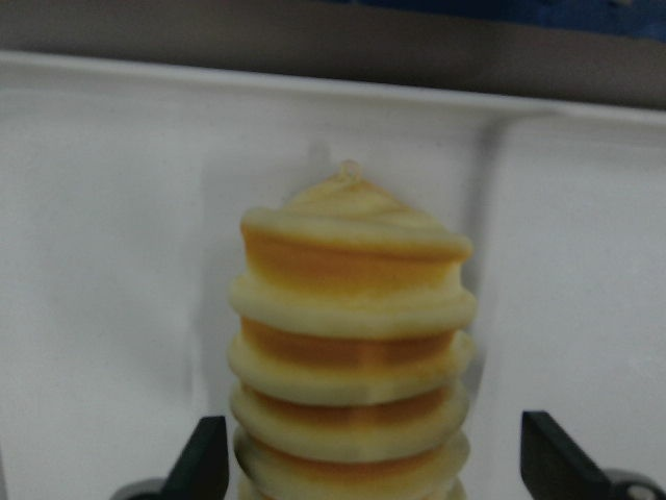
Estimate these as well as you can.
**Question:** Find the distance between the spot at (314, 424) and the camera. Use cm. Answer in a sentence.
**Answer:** In camera coordinates, the spot at (314, 424) has a depth of 11.5 centimeters.

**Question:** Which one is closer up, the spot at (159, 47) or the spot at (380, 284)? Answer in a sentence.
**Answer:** Between the spot at (159, 47) and the spot at (380, 284), the lens is nearest to the spot at (380, 284).

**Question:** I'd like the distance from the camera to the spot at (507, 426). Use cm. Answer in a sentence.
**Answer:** Measured from the camera, the spot at (507, 426) is 16.3 centimeters away.

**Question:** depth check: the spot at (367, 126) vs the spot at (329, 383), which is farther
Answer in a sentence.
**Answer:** In this photo, of the spot at (367, 126) and the spot at (329, 383), the more distant one is the spot at (367, 126).

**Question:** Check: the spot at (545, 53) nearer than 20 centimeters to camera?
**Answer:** yes

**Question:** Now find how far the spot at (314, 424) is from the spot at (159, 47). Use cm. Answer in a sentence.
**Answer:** The straight-line distance between the spot at (159, 47) and the spot at (314, 424) is 10.6 centimeters.

